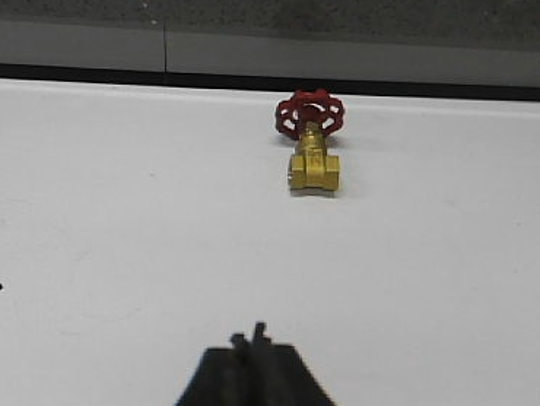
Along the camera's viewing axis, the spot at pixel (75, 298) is 42.4 cm out.
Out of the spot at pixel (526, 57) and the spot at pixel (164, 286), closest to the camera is the spot at pixel (164, 286).
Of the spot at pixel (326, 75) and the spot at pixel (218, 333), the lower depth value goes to the spot at pixel (218, 333).
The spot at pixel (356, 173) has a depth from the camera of 53.5 cm.
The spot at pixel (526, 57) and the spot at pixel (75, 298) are 40.6 cm apart.
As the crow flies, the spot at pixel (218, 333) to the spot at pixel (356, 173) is 18.3 cm.
